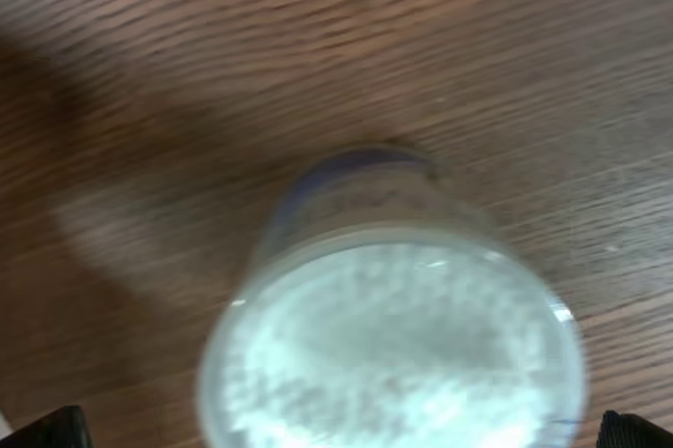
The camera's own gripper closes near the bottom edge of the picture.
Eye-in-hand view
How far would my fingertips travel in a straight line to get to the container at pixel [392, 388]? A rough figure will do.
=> 2 cm
